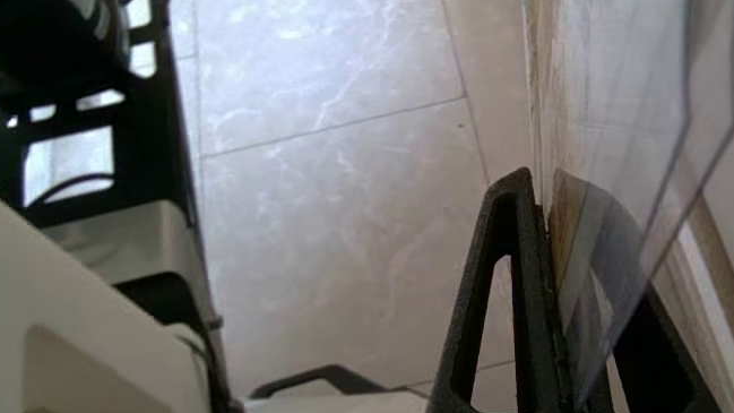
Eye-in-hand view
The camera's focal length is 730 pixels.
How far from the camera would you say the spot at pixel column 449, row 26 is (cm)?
165.4 cm
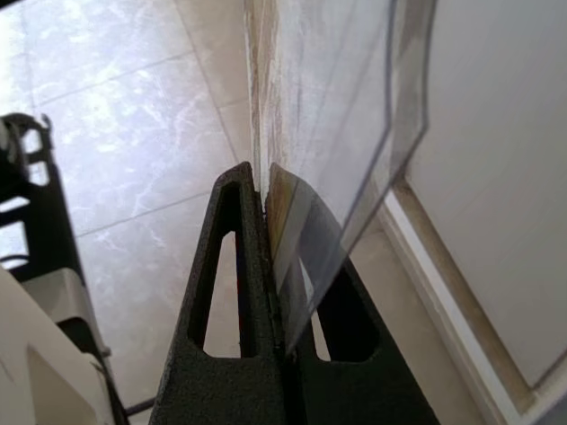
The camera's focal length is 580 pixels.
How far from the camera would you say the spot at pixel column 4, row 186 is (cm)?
56.7 cm
